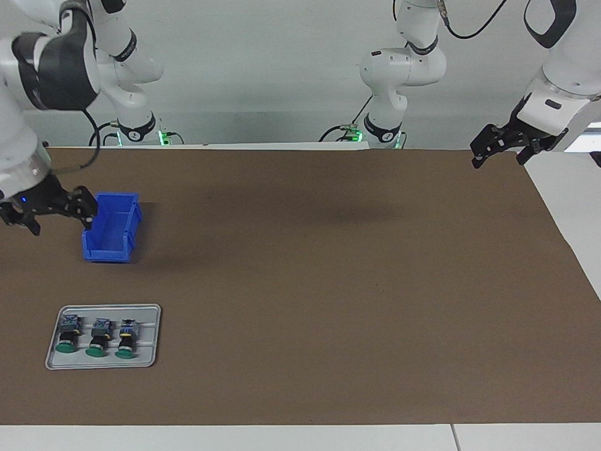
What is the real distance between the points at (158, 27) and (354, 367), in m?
1.43
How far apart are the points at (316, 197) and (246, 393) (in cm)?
57.6
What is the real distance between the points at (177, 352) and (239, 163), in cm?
60.1
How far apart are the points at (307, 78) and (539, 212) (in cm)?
107.3
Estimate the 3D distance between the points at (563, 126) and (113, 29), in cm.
95.3
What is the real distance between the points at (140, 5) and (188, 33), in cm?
20.0
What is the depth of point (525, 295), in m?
0.96
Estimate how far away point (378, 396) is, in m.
0.82
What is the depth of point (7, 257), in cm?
99.2
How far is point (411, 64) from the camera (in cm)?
110.2
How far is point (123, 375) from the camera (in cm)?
83.7
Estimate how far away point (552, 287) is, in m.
0.98
